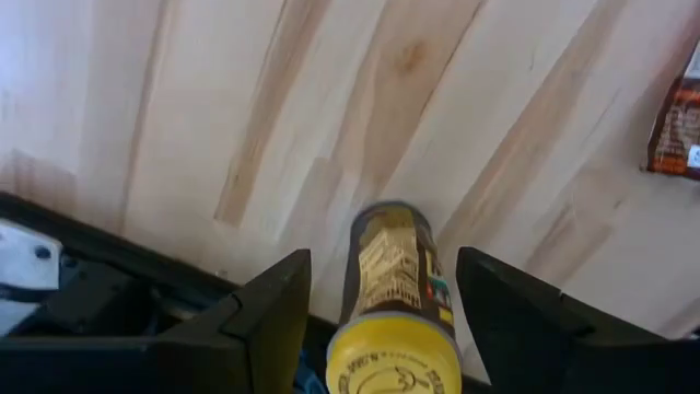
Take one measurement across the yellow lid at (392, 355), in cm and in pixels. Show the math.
True size ≈ 4.4 cm
Edges: (329, 355), (456, 355)
Size in the image = 456 - 329 = 127 px
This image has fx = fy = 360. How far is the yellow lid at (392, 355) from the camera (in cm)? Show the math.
Depth = focal length × true size / size in the image = 360 × 4.4 / 127 = 12.5 cm
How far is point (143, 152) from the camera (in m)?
0.210
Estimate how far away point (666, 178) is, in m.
0.192
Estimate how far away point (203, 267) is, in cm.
24.7
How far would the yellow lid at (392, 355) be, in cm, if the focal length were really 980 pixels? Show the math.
Depth = focal length × true size / size in the image = 980 × 4.4 / 127 = 34.0 cm
